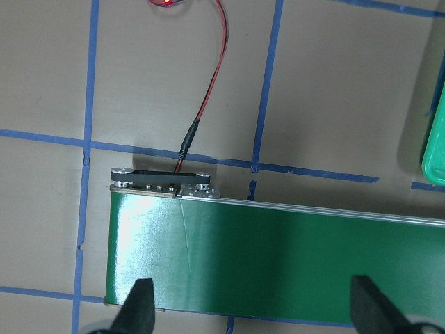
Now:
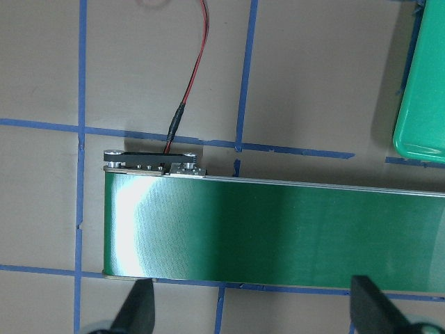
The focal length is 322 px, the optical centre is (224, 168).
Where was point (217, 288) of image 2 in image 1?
[225, 317]
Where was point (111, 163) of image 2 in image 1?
[118, 183]
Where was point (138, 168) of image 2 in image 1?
[147, 188]
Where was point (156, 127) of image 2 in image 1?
[167, 144]
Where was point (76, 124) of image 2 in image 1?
[82, 137]
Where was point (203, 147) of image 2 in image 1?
[217, 166]
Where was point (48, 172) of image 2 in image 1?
[49, 188]
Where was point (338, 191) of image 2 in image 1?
[365, 220]
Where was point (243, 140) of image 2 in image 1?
[259, 160]
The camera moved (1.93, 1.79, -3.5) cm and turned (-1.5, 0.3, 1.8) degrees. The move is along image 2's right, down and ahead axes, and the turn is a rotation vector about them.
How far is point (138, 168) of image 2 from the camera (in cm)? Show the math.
In image 1: (147, 188)
Lens distortion: small
Without the rotation = (147, 188) rotated by (1.5, -0.3, -1.8) degrees = (146, 182)
Parallax in y = 182 - 168 = 14 px
Pixels from centre = 182 - 168 = 14 px
Depth = (focal length · move down - pixels from centre · move ahead) / parallax = (322 · 1.79 - 14 · (-3.5)) / 14 = (576.38 - (-49)) / 14 = 625.38 / 14 = 44.7 cm
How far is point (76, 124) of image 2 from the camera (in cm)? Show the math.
In image 1: (82, 137)
Lens distortion: small
Without the rotation = (82, 137) rotated by (1.5, -0.3, -1.8) degrees = (79, 133)
Parallax in y = 133 - 124 = 9 px, too small to triangulate
Depth by eye ≈ 48.6 cm
